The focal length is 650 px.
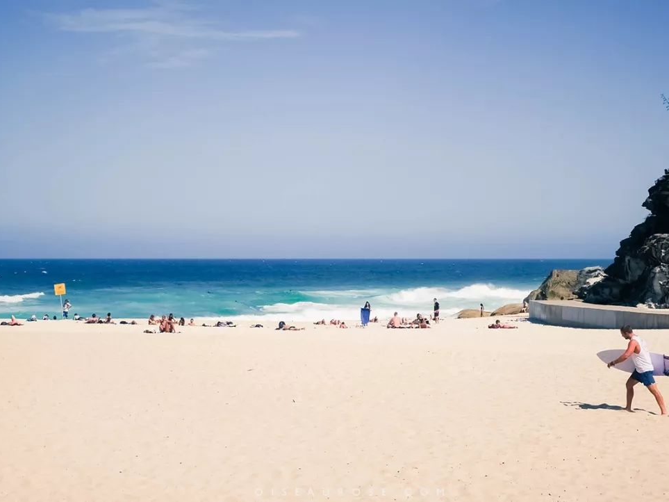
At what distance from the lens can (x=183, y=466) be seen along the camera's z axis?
963cm

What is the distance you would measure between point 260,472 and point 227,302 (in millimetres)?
59020

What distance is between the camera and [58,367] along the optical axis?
17.0 meters

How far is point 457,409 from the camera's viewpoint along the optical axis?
1221 cm

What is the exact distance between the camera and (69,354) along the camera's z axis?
19013mm

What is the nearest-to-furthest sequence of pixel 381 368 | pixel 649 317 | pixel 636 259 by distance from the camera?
pixel 381 368, pixel 649 317, pixel 636 259

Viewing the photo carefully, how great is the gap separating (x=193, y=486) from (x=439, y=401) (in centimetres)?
567

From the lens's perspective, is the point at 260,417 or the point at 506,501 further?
the point at 260,417

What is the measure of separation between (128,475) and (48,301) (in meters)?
63.9

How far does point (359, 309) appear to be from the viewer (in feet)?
200

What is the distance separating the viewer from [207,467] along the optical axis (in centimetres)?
958

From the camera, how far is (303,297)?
71849 mm

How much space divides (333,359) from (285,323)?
1476 centimetres

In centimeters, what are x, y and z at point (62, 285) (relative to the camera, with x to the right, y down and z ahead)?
(-1560, 197, 3737)

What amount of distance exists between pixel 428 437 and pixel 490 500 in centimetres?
264

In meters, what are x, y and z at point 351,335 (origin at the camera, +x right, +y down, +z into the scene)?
(0.70, 3.40, 26.01)

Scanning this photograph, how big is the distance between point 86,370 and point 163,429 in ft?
19.9

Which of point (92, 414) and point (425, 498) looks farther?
point (92, 414)

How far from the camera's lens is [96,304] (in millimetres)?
64470

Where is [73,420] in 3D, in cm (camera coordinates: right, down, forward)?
(-485, 316, 1213)

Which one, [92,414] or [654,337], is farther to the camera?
[654,337]

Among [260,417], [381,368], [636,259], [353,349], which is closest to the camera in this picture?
[260,417]

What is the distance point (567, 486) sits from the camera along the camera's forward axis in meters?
8.24
